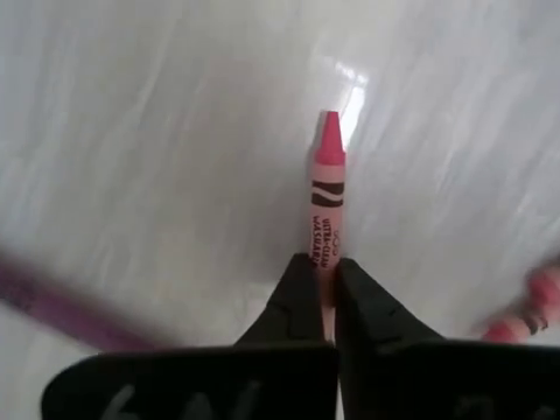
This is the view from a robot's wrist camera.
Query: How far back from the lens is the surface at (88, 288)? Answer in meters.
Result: The depth is 0.095 m.
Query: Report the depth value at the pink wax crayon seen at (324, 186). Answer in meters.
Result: Its depth is about 0.094 m.
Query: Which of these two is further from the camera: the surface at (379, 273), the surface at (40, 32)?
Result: The surface at (379, 273) is the more distant one.
